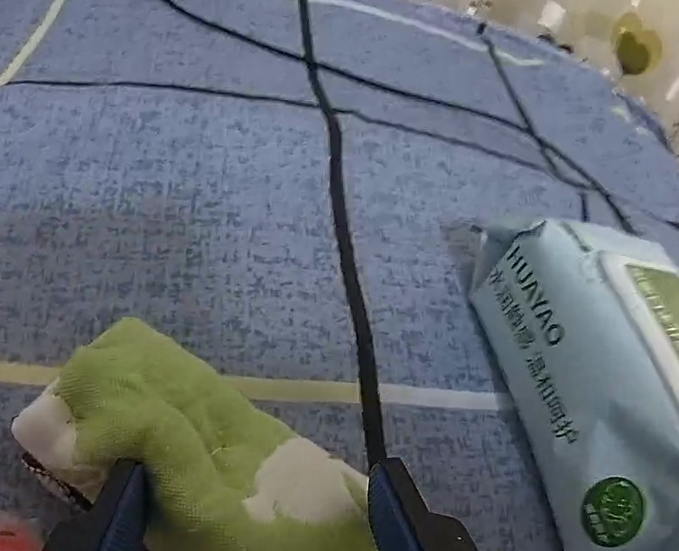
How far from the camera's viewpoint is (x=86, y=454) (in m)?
0.100

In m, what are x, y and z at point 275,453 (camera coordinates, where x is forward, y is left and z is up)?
(0.116, 0.014, -0.041)

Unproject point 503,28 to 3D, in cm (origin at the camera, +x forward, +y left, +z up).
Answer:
(43.0, -15.8, 22.9)

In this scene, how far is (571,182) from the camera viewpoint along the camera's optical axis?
0.314m

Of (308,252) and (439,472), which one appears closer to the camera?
(439,472)

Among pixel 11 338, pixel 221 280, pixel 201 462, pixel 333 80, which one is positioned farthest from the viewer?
pixel 333 80

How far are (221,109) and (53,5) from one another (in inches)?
6.41

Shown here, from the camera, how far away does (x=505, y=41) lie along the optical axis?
417mm

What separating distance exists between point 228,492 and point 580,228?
15.8cm

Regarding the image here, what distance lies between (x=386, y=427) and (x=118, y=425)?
9.0 centimetres

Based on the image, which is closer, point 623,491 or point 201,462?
point 201,462

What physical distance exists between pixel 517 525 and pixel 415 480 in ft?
0.140

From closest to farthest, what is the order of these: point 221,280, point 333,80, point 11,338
1. point 11,338
2. point 221,280
3. point 333,80

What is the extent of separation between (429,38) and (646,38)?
317mm

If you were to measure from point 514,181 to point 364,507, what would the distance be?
0.222 meters

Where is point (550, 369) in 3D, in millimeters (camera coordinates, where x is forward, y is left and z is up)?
(166, -73, -30)

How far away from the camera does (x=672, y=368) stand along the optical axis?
0.453 feet

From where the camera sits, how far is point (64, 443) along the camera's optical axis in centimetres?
10.1

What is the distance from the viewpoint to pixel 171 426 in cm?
10.7

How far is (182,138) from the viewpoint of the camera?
8.52 inches

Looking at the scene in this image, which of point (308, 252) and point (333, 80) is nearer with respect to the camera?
point (308, 252)

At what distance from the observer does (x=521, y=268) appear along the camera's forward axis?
0.184 meters

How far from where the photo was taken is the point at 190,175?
0.204m
